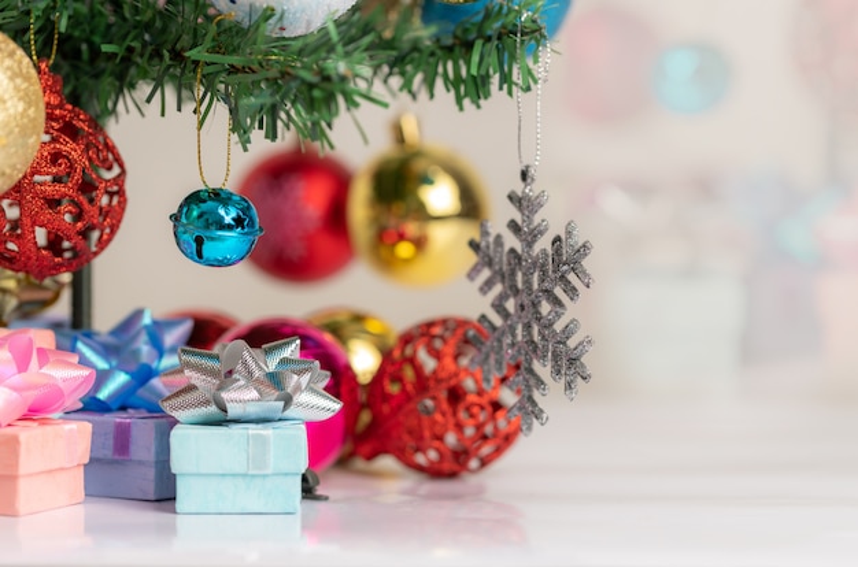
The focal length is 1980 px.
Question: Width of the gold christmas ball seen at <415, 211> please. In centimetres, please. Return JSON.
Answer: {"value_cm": 6.8}

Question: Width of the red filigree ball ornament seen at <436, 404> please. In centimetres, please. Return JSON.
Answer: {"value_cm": 5.9}

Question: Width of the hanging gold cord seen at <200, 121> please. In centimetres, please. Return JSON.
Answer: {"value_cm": 1.2}

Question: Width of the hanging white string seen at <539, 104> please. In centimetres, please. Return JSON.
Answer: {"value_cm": 1.0}

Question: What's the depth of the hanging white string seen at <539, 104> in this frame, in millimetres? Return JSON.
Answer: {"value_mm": 704}

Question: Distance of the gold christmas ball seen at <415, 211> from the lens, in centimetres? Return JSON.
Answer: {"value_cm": 95.1}

